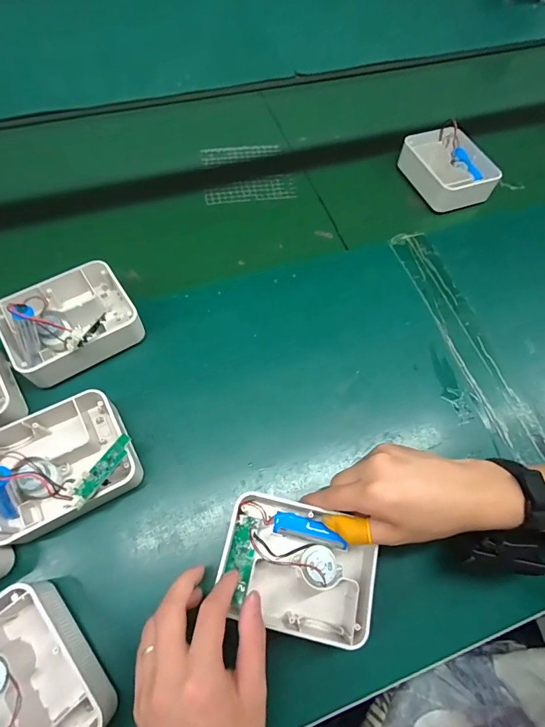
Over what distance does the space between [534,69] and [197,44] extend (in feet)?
2.52

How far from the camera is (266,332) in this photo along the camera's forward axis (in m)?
0.45

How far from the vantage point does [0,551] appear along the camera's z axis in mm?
316

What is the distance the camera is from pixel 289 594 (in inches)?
13.31

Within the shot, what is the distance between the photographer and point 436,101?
1.06 metres

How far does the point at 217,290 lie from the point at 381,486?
0.989ft

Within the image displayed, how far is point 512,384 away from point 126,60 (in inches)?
35.51

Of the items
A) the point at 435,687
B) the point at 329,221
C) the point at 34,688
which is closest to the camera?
the point at 34,688

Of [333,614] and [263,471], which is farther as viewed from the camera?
[263,471]

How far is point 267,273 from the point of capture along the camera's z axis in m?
0.50

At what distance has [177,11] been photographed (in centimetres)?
77.9

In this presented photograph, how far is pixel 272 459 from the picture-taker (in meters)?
0.39

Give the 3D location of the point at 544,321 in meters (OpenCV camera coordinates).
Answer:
(0.337, -0.051, 0.477)

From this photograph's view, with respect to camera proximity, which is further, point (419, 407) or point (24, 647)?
point (419, 407)

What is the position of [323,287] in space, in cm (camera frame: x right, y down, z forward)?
(6.5, -9.4, 48.9)

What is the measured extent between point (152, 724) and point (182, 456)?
0.681 feet

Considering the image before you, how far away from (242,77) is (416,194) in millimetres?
508

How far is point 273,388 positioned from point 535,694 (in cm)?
34.3

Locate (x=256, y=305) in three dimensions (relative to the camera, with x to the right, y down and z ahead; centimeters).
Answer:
(-1.8, -6.9, 46.8)

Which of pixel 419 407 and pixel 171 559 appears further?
pixel 419 407

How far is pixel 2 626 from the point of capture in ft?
1.01

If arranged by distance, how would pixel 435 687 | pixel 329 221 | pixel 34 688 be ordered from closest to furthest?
pixel 34 688, pixel 435 687, pixel 329 221

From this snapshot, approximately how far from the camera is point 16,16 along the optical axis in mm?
706
